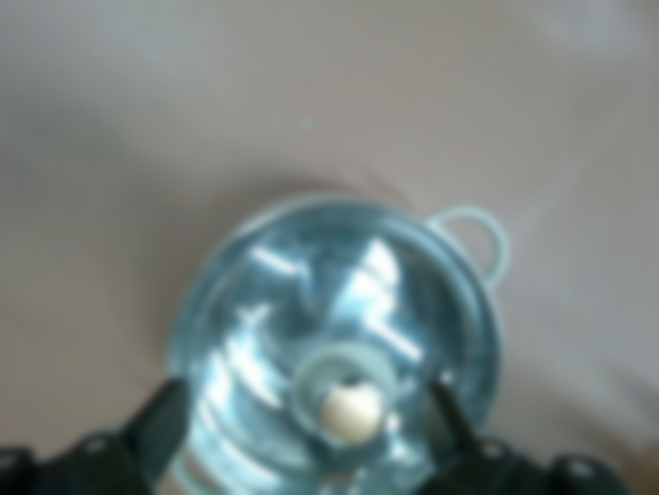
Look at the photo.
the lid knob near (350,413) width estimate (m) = 0.036
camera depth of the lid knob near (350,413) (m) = 0.220
